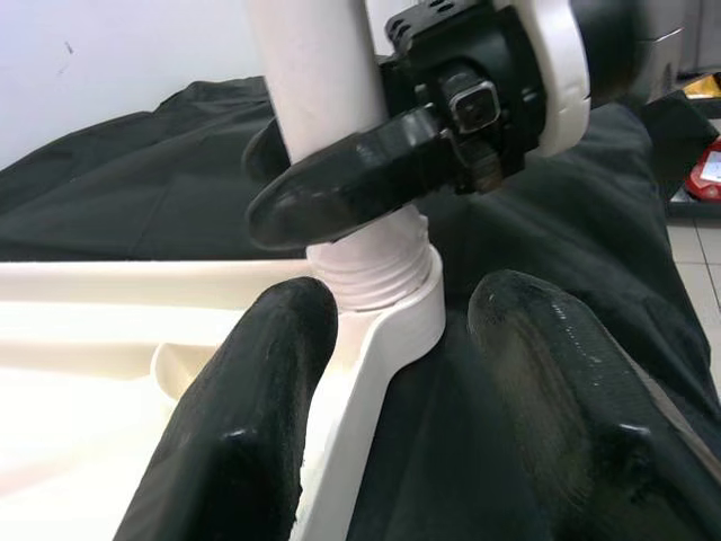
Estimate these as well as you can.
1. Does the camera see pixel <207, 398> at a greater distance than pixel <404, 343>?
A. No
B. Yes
A
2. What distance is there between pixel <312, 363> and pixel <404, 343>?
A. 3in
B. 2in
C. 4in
C
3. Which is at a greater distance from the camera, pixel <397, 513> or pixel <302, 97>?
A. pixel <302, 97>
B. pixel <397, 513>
B
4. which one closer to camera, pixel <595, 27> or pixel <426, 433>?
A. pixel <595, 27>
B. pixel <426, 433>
A
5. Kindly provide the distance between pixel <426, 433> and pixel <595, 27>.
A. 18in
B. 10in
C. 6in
C
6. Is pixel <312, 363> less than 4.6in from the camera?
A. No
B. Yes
B
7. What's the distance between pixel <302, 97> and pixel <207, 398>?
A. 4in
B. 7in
A
